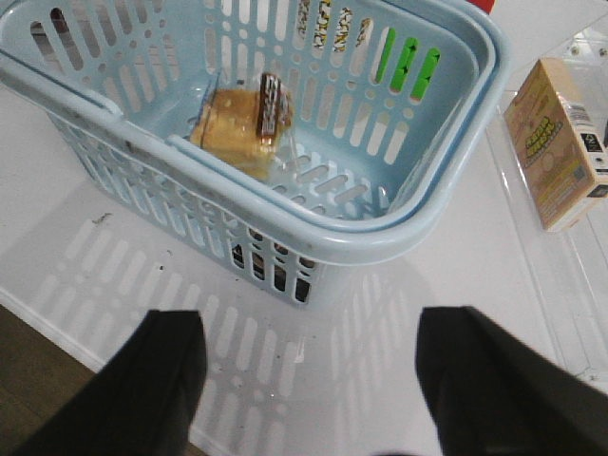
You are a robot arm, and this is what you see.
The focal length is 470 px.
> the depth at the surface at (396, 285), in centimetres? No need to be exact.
42 centimetres.
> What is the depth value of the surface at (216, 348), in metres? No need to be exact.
0.38 metres.
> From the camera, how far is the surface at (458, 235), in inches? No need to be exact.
18 inches.
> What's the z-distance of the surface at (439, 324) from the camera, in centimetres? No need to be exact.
10 centimetres.
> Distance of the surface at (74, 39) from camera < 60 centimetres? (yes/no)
Yes.
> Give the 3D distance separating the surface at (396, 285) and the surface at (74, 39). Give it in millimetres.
329 millimetres.
